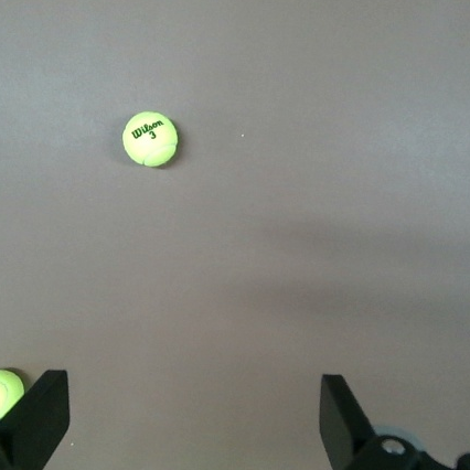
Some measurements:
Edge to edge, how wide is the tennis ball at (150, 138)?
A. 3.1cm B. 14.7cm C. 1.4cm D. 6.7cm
D
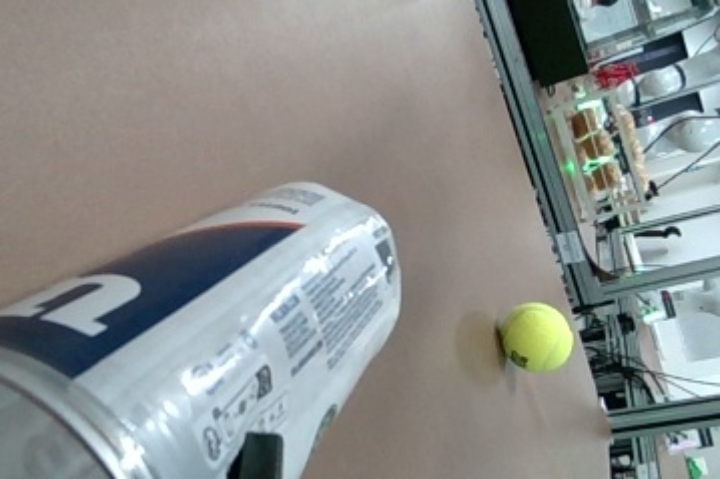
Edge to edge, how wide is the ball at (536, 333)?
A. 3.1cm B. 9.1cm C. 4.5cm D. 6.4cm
D
